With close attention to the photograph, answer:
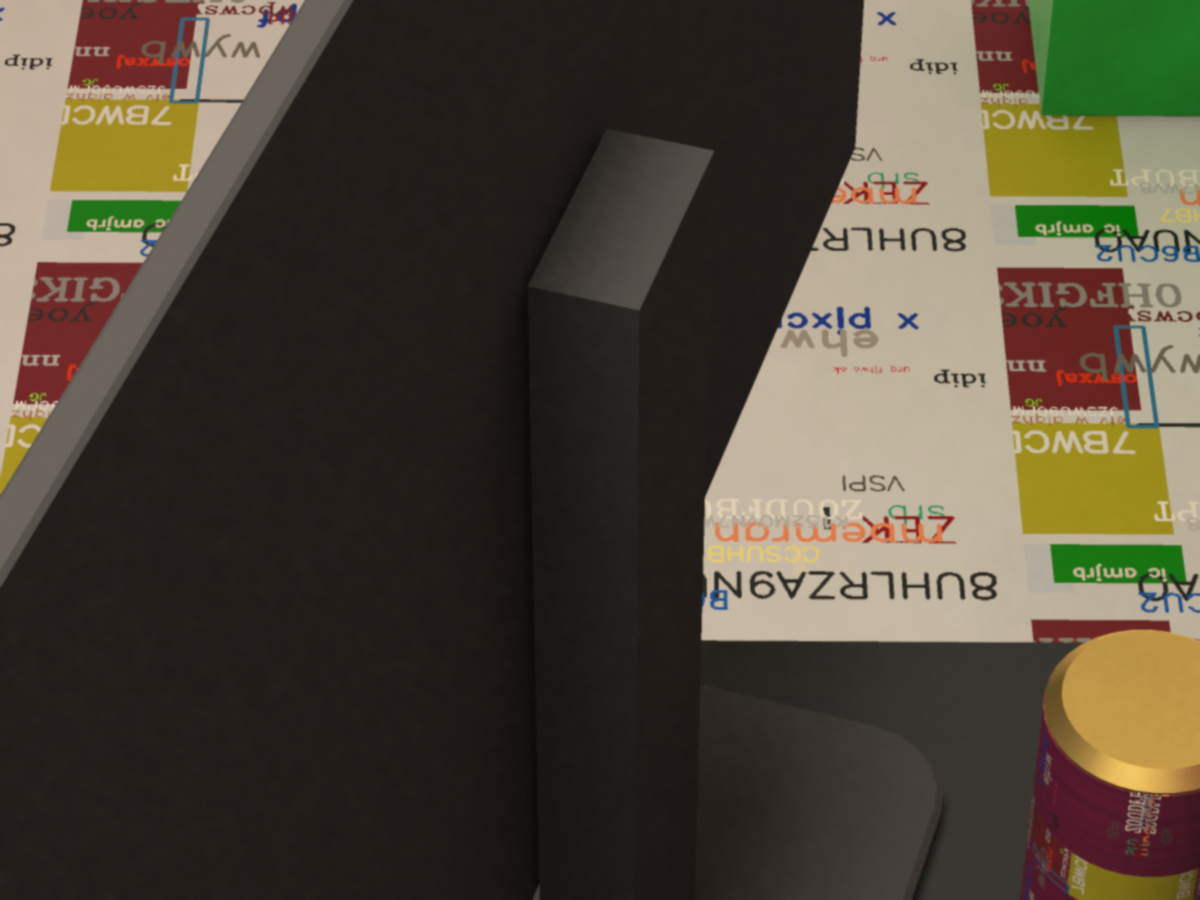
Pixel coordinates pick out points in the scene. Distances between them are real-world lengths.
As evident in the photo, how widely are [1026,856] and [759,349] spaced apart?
0.19m

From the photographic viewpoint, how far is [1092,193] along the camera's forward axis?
2.39 metres

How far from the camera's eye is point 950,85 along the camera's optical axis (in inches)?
97.20

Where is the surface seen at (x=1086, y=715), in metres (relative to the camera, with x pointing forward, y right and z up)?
(0.918, 0.117, -0.064)

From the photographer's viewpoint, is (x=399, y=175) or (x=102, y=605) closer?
(x=102, y=605)

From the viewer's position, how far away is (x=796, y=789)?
1064 millimetres

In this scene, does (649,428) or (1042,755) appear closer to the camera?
(649,428)

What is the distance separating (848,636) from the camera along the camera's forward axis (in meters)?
2.12

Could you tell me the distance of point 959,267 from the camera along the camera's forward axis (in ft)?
7.69

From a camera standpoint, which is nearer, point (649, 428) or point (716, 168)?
point (649, 428)

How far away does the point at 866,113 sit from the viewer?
8.034 ft

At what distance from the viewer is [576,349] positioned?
2.690ft

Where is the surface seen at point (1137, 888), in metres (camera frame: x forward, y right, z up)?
(0.932, 0.132, -0.107)

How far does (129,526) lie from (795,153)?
1.623ft

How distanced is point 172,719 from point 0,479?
1.59 m

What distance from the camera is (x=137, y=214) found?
2379 mm

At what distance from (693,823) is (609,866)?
0.216 feet

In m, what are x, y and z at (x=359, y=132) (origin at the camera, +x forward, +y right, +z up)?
(0.679, -0.043, 0.057)

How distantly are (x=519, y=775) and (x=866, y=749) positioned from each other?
188 millimetres

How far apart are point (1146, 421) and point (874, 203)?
0.812 ft

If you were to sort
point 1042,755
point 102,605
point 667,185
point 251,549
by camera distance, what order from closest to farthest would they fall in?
point 102,605 → point 251,549 → point 667,185 → point 1042,755

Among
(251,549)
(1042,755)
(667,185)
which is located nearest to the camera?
(251,549)

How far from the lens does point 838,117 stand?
3.697 feet
